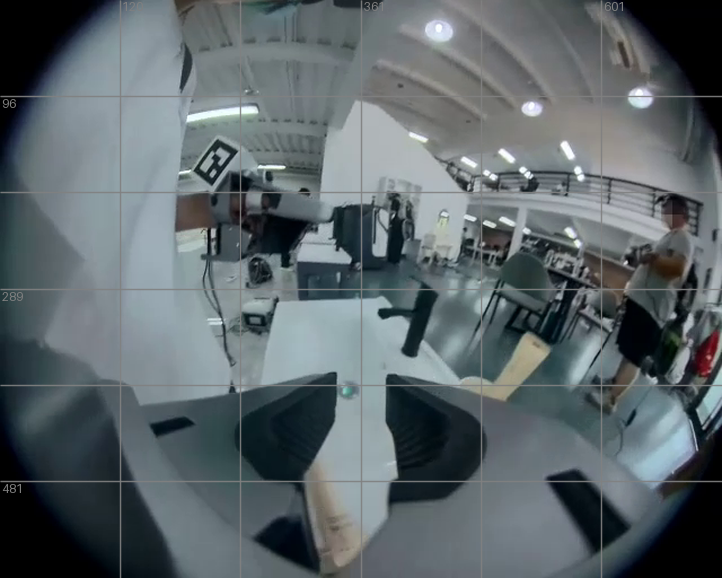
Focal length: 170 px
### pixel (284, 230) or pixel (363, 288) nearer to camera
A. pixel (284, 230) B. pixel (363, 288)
A

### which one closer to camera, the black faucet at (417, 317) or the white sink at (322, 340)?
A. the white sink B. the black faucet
B

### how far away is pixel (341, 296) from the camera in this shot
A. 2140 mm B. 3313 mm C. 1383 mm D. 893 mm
C

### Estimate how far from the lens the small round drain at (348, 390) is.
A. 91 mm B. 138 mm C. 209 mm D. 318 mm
D

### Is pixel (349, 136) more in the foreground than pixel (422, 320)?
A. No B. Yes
A

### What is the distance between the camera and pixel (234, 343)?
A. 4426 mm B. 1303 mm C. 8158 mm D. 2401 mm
B

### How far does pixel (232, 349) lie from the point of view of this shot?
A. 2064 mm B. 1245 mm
B

